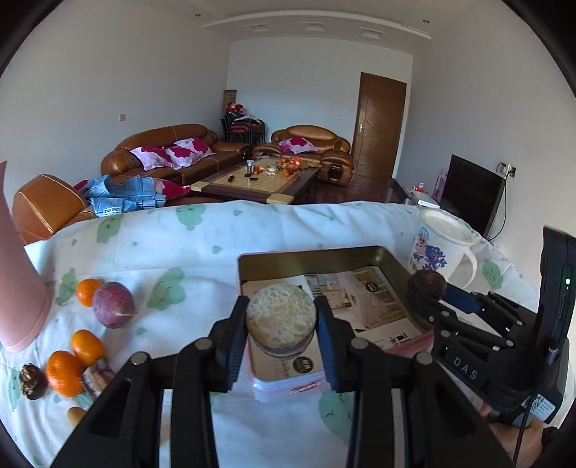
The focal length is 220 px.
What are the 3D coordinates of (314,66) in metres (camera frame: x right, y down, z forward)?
(0.618, -3.361, 3.065)

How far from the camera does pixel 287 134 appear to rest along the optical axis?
3503 mm

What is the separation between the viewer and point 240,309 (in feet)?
0.335

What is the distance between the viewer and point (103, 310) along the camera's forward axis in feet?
0.533

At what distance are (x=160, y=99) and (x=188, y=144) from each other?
0.915 m

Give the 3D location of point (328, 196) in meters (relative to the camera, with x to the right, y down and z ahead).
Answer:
(0.626, -0.665, 2.860)

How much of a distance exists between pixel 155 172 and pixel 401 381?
7.071 feet

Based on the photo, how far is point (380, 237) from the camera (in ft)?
1.106

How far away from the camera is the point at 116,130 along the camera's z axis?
1787 mm

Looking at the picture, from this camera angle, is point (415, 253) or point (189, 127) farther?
point (189, 127)

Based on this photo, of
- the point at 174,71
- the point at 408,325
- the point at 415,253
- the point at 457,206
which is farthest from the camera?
the point at 174,71

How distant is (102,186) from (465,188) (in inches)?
97.78

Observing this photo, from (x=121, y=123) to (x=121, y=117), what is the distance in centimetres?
7.5

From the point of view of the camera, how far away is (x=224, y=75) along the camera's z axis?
334.1 cm

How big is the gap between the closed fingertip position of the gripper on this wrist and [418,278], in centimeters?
13.2

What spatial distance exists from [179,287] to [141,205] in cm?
92.7

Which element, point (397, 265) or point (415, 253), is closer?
point (397, 265)

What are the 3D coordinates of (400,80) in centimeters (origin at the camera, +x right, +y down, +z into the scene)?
(223.3, -311.3, 280.4)

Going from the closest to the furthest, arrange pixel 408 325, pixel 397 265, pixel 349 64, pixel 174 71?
pixel 408 325 < pixel 397 265 < pixel 174 71 < pixel 349 64

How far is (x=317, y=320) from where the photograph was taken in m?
0.100

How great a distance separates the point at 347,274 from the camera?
0.975 ft

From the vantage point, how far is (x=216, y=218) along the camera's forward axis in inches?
11.52

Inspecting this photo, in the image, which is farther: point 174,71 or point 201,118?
point 201,118

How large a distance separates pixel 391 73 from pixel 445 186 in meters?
3.019

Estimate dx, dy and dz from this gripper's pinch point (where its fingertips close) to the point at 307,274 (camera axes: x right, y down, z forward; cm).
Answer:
(3.4, 0.3, 15.7)

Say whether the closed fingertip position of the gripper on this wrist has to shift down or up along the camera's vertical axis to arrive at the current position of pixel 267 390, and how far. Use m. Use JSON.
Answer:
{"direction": "down", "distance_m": 0.065}

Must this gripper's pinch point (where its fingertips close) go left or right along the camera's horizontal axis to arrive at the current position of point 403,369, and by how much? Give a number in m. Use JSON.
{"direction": "right", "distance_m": 0.045}
